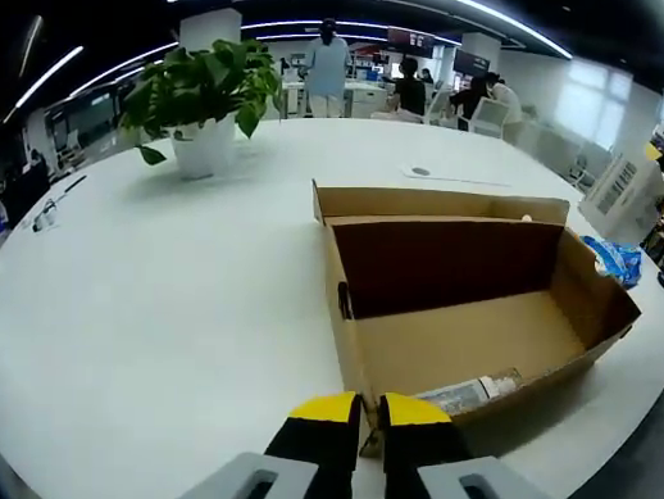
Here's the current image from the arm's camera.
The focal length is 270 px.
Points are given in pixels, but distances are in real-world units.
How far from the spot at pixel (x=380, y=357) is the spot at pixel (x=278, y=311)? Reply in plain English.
Measured point to point, the spot at pixel (x=278, y=311) and the spot at pixel (x=380, y=357) are 10.7 centimetres apart.
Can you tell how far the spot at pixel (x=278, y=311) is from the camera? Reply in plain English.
Relative to the camera, the spot at pixel (x=278, y=311) sits at a depth of 25.7 centimetres.
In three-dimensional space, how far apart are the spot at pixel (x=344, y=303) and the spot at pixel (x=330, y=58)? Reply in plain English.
Taking depth into account, the spot at pixel (x=344, y=303) and the spot at pixel (x=330, y=58) are 281.0 centimetres apart.
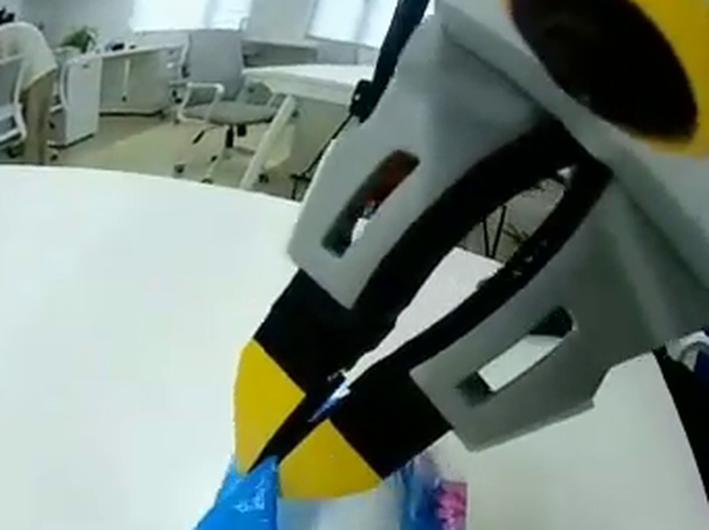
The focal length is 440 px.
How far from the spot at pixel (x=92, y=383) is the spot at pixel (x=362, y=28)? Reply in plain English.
Measured point to point, the spot at pixel (x=362, y=28) and the spot at pixel (x=92, y=383) are 408.9 centimetres apart.
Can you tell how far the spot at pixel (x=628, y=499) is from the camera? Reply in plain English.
Relative to the camera, the spot at pixel (x=628, y=499) sits at a depth of 19.5 centimetres.
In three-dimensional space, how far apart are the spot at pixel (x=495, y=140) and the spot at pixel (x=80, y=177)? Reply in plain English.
Taking depth into account, the spot at pixel (x=495, y=140) and the spot at pixel (x=80, y=177) are 54.6 centimetres apart.
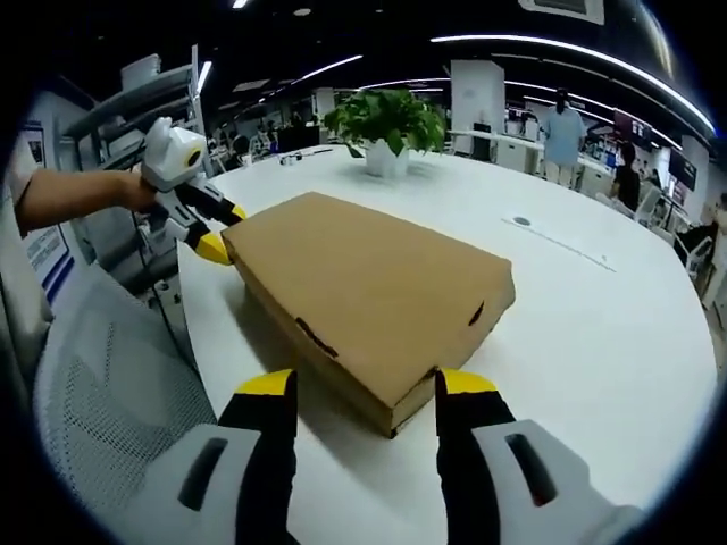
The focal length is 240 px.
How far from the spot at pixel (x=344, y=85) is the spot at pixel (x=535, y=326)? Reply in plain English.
Measured point to point, the spot at pixel (x=535, y=326) and the spot at pixel (x=344, y=85) are 708.4 centimetres apart.
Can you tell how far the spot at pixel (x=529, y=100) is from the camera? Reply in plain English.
Relative to the camera, the spot at pixel (x=529, y=100) sits at a depth of 370.7 centimetres.
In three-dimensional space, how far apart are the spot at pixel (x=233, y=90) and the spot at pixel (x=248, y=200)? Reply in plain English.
Taking depth into account, the spot at pixel (x=233, y=90) and the spot at pixel (x=248, y=200) are 635.2 centimetres apart.
